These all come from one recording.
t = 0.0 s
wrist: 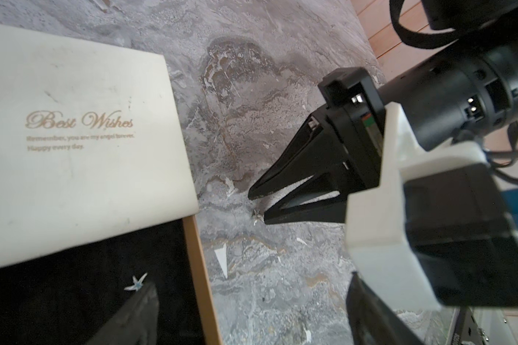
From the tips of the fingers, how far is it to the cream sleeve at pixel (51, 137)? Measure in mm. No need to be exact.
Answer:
The fingertips are 98 mm from the cream sleeve at pixel (51, 137).
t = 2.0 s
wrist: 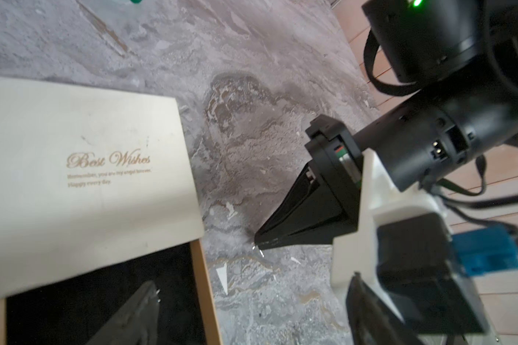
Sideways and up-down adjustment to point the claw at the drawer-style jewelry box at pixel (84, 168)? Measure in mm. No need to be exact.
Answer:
The offset is 82 mm to the left and 25 mm up.
